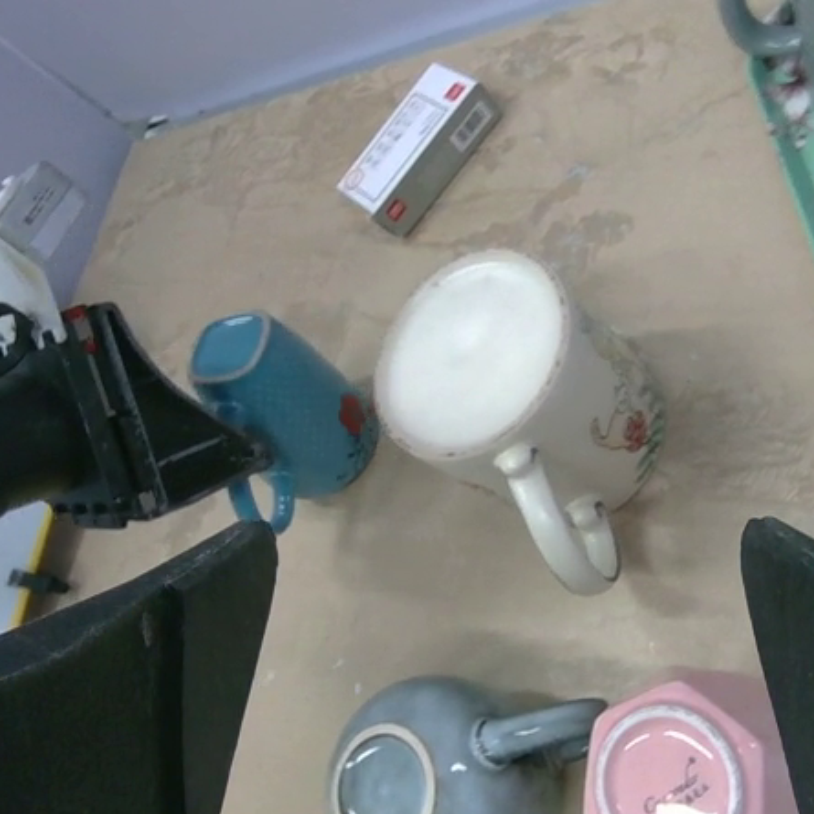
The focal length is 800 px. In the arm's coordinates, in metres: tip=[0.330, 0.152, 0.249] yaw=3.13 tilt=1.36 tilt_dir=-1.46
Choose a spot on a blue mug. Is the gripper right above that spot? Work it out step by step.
Blue mug: at (266, 383)
Where the gripper would land: (802, 685)
Gap right in the picture ≈ -0.233 m
Gap up in the picture ≈ 0.163 m
Picture right, in the arm's axes = (cos(yaw), sin(yaw)) = (cos(3.13), sin(3.13)) = (-1.000, 0.012)
Picture up, in the arm's axes = (-sin(yaw), cos(yaw)) = (-0.012, -1.000)
Move = gap right × picture right + gap up × picture up = -0.233 × (-1.000, 0.012) + 0.163 × (-0.012, -1.000) = (0.231, -0.166) m
Target = tip + move = (0.330, 0.152) + (0.231, -0.166) = (0.561, -0.014) m
Distance to move = √(0.231² + (-0.166)²) = 0.284 m
Lined up (within 0.02 m)? 0.284 ≥ 0.02, so no
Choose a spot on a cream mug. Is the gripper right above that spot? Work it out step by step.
Cream mug: at (514, 392)
Where the gripper would land: (802, 685)
Gap right in the picture ≈ -0.071 m
Gap up in the picture ≈ 0.107 m
Picture right, in the arm's axes = (cos(yaw), sin(yaw)) = (cos(3.13), sin(3.13)) = (-1.000, 0.012)
Picture up, in the arm's axes = (-sin(yaw), cos(yaw)) = (-0.012, -1.000)
Move = gap right × picture right + gap up × picture up = -0.071 × (-1.000, 0.012) + 0.107 × (-0.012, -1.000) = (0.070, -0.108) m
Target = tip + move = (0.330, 0.152) + (0.070, -0.108) = (0.400, 0.044) m
Distance to move = √(0.070² + (-0.108)²) = 0.129 m
Lined up (within 0.02 m)? 0.129 ≥ 0.02, so no
